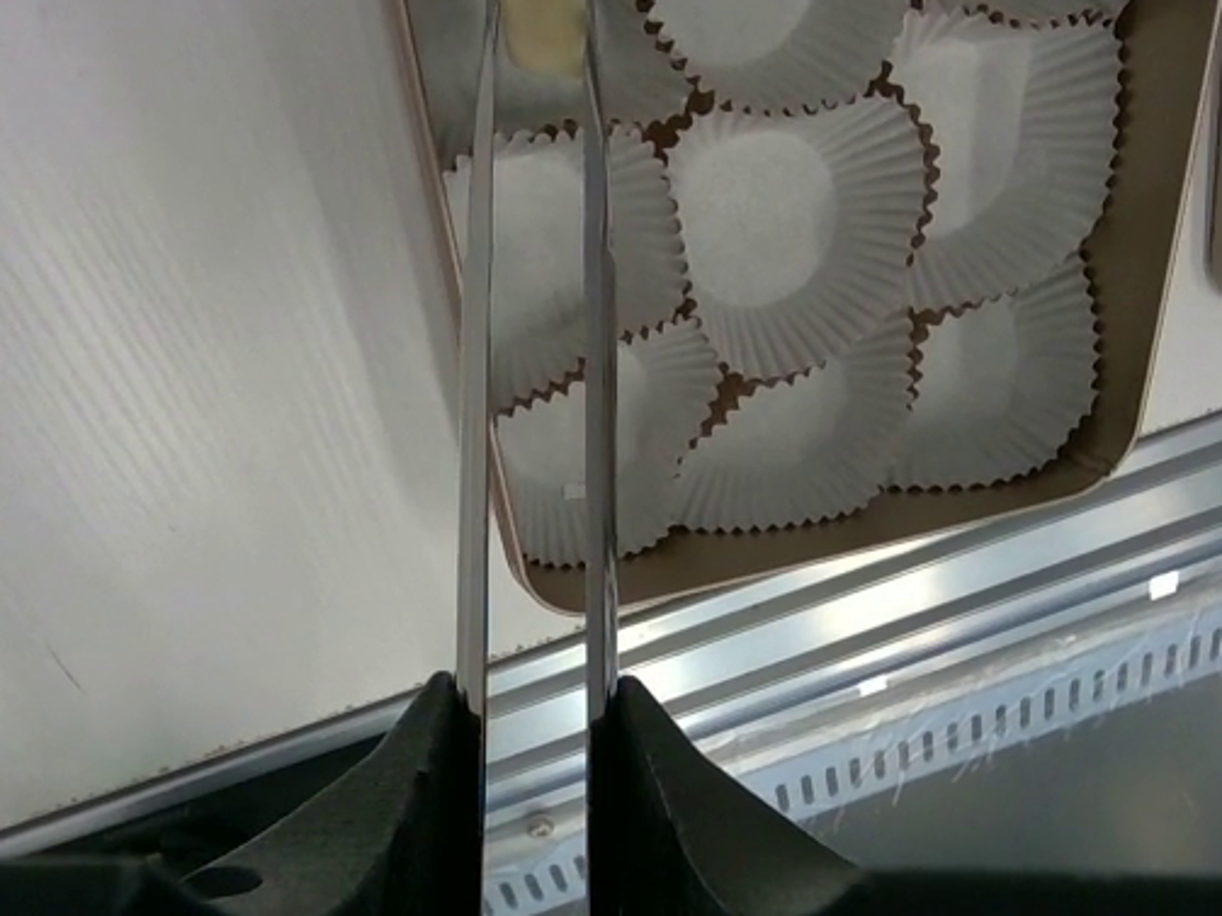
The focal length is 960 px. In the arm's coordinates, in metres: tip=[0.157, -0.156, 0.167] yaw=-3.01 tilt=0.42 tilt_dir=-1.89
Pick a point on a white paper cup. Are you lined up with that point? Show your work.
White paper cup: at (800, 207)
Spot straight below the gripper: (438, 387)
Gap right in the picture: about 0.102 m
Gap up in the picture: about 0.051 m
Picture right, in the arm's axes = (cos(yaw), sin(yaw)) = (cos(-3.01), sin(-3.01)) = (-0.991, -0.131)
Picture up, in the arm's axes = (-sin(yaw), cos(yaw)) = (0.131, -0.991)
Move = gap right * picture right + gap up * picture up = 0.102 * (-0.991, -0.131) + 0.051 * (0.131, -0.991) = (-0.094, -0.064) m
Goal = tip + move = (0.157, -0.156) + (-0.094, -0.064) = (0.063, -0.220) m
Distance to move = sqrt((-0.094)^2 + (-0.064)^2) = 0.114 m
Lined up (within 0.02 m)? 0.114 >= 0.02, so no
